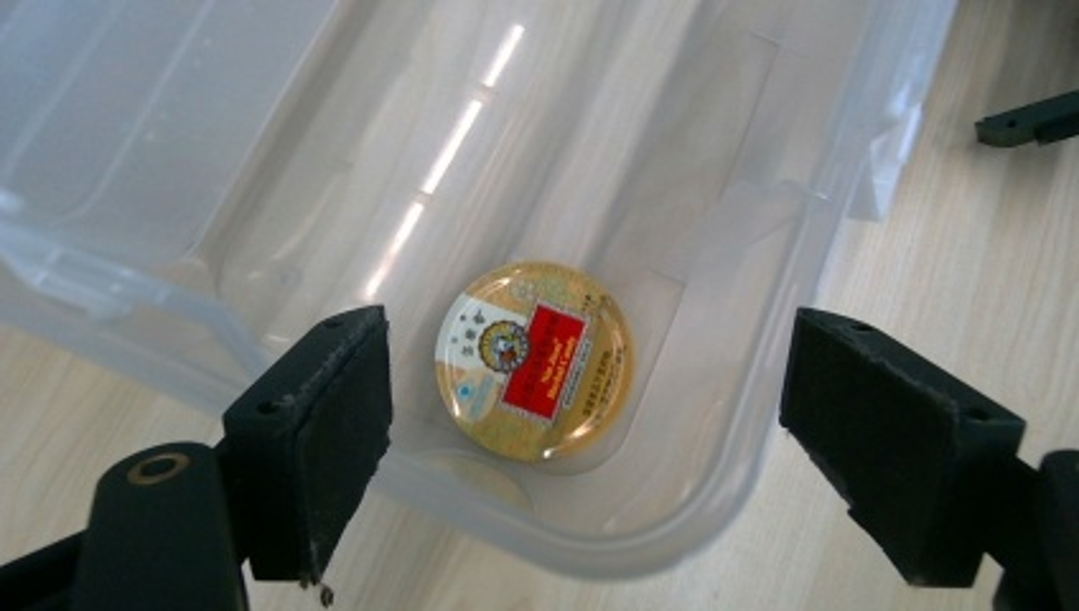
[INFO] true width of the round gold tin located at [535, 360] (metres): 0.068
